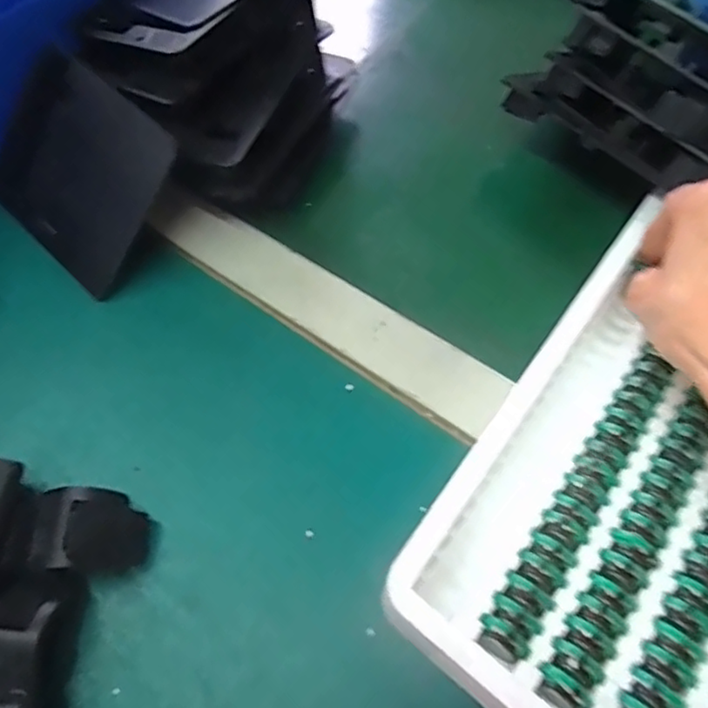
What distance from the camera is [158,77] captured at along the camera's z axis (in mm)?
349

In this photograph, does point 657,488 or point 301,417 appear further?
point 301,417

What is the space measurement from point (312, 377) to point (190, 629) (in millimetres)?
132

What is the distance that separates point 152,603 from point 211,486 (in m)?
0.057

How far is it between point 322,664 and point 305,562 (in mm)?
41

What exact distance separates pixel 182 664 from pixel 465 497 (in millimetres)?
140

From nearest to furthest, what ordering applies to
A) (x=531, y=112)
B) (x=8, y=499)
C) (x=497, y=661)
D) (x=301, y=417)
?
(x=497, y=661) < (x=8, y=499) < (x=301, y=417) < (x=531, y=112)

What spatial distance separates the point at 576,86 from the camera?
372mm

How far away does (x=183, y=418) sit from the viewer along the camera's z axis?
0.336 m

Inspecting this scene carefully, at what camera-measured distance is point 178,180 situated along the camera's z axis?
0.336m

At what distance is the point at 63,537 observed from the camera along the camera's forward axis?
269mm

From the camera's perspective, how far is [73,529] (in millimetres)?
272

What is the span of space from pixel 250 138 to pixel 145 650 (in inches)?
10.39

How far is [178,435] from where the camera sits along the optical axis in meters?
0.331

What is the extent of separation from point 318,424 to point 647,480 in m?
0.152

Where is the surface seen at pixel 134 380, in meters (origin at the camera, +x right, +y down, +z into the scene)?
(-0.125, 0.015, 0.344)

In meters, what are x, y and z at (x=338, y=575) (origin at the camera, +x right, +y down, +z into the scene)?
(-0.009, 0.098, 0.293)

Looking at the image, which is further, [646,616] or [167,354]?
[167,354]

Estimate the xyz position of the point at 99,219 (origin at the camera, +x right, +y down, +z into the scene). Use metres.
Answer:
(-0.157, -0.083, 0.362)

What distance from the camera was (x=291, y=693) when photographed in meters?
0.274

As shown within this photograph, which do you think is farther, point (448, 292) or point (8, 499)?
point (448, 292)

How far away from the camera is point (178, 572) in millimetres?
296

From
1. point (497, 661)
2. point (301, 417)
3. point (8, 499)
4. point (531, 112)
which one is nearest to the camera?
point (497, 661)
